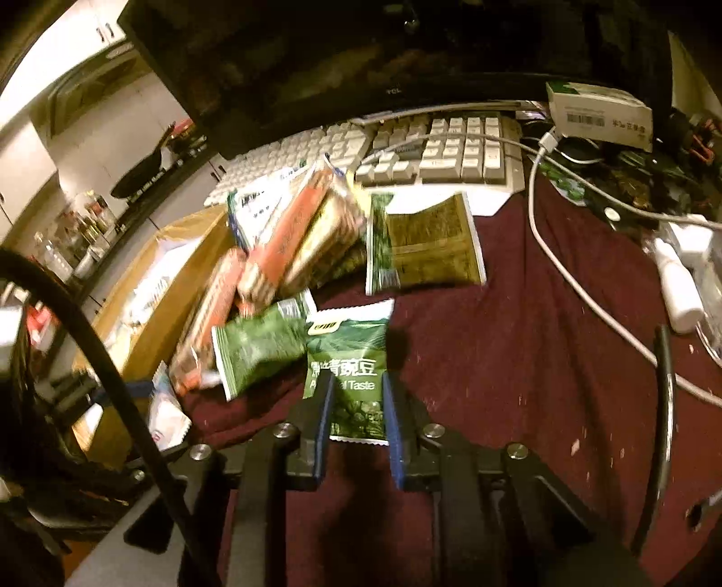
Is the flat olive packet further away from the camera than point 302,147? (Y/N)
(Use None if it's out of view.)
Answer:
N.
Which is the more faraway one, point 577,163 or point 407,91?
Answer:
Point 407,91.
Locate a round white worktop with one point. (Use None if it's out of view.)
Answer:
None
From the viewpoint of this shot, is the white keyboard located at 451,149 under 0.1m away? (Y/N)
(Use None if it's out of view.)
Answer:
N.
